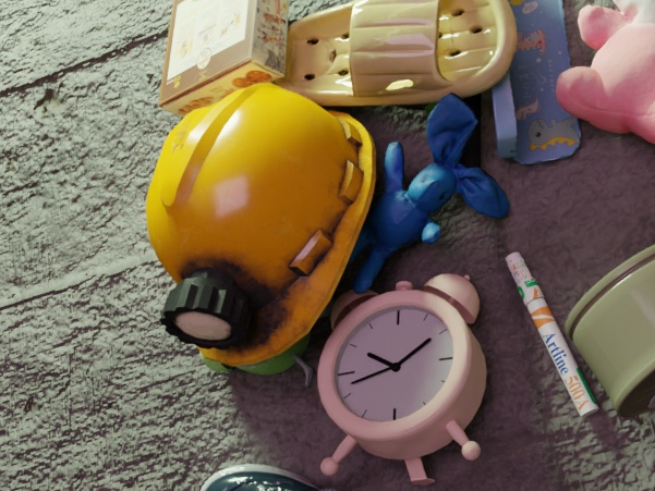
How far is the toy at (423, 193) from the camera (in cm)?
84.3
